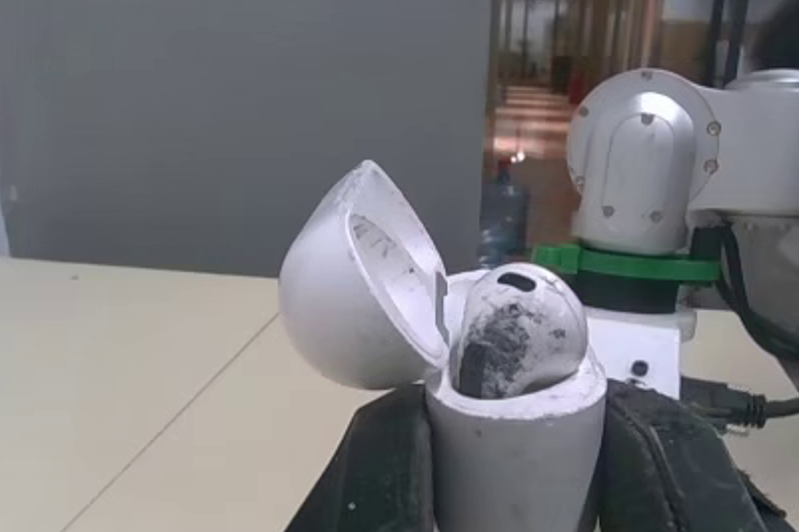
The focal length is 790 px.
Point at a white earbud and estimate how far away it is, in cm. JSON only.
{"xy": [522, 343], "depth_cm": 8.2}
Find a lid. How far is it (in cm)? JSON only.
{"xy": [362, 273], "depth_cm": 8.9}
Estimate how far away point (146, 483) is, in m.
0.396
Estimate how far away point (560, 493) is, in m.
0.083
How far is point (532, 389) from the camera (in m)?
0.082
